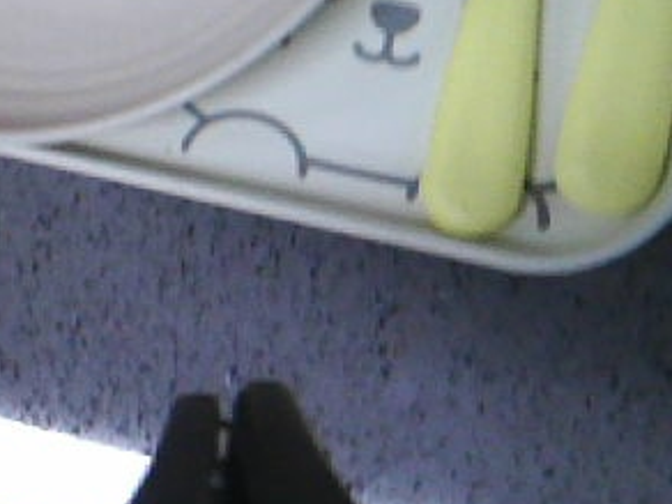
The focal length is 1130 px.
> depth from camera for pixel (369, 348)
Close to 10.6 inches.
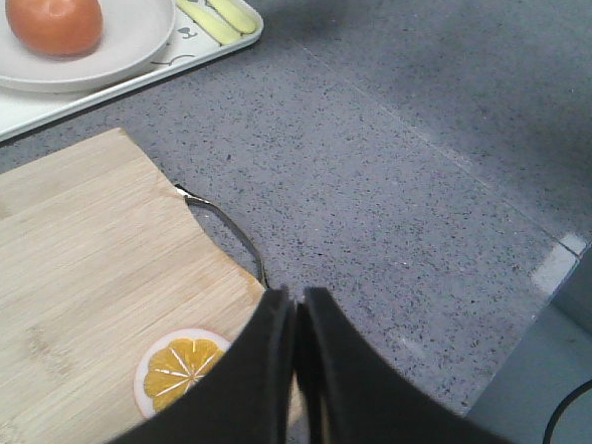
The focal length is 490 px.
> depth from camera for pixel (423, 7)
Close to 22.6 inches.
